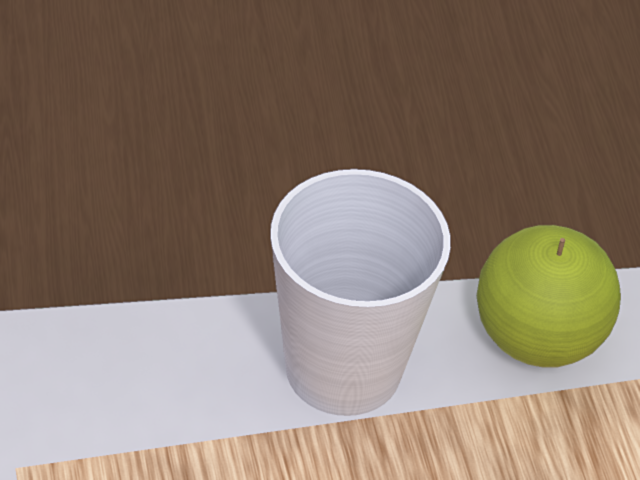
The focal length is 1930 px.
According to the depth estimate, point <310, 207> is 0.90 meters from the camera.
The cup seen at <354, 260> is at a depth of 0.93 meters.
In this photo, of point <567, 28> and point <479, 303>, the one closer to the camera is point <479, 303>.
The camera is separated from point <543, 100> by 2.26 meters.
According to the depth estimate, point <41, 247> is 2.07 meters from the camera.
